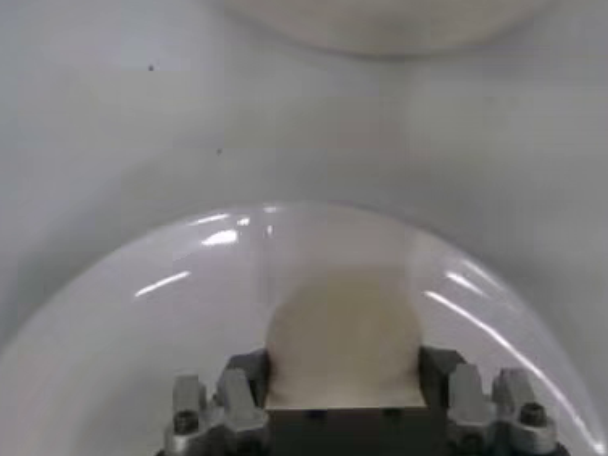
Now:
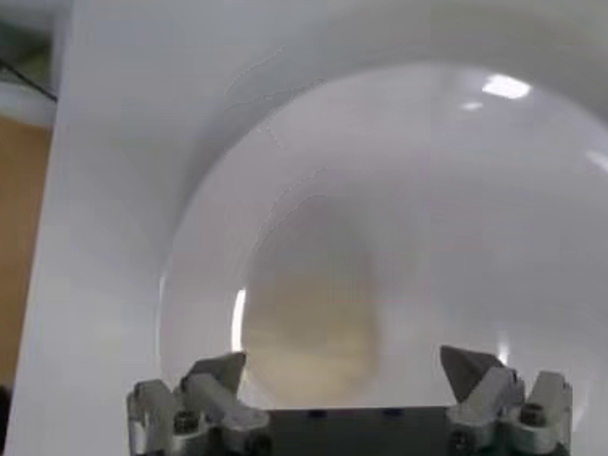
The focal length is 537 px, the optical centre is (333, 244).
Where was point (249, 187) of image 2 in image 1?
[55, 363]
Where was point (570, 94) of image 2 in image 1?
[412, 215]
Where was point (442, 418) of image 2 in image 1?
on the gripper
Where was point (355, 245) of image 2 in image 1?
hidden
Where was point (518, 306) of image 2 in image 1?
hidden
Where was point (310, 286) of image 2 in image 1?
out of view
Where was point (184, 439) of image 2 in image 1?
on the gripper
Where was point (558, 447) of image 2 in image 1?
on the gripper
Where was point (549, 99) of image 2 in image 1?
[386, 226]
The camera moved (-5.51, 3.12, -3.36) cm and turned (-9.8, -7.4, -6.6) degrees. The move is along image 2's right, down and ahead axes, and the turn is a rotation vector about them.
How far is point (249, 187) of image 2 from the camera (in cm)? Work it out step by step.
In image 1: (55, 363)
Lens distortion: small
With the camera's turn undone = (55, 363) rotated by (9.8, 7.4, 6.6) degrees = (136, 239)
Parallax in x = 136 - 249 = -113 px
Pixels from centre = 136 - 333 = -197 px
Depth = (focal length · move right - pixels from centre · move ahead) / parallax = (537 · (-5.51) - (-197) · (-3.36)) / (-113) = (-2958.87 - 661.92) / (-113) = -3620.79 / (-113) = 32.0 cm
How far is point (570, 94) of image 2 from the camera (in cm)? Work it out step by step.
In image 1: (412, 215)
Lens distortion: small
With the camera's turn undone = (412, 215) rotated by (9.8, 7.4, 6.6) degrees = (496, 133)
Parallax in x = 496 - 570 = -74 px
Pixels from centre = 496 - 333 = 163 px
Depth = (focal length · move right - pixels from centre · move ahead) / parallax = (537 · (-5.51) - 163 · (-3.36)) / (-74) = (-2958.87 - (-547.68)) / (-74) = -2411.19 / (-74) = 32.6 cm
